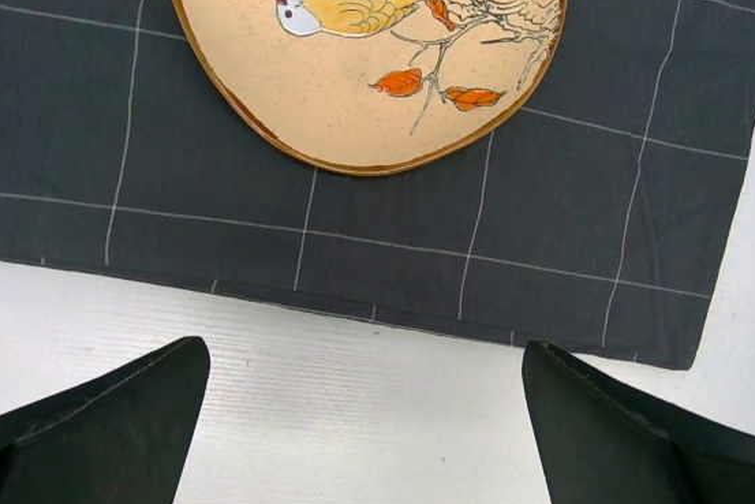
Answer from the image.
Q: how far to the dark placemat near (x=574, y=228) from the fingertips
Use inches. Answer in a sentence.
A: The gap between the jaw tips and the dark placemat near (x=574, y=228) is about 8.5 in.
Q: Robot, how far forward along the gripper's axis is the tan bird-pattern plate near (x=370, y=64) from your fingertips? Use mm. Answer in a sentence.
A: Along the tool axis, the tan bird-pattern plate near (x=370, y=64) sits beyond the tool tip by 186 mm.
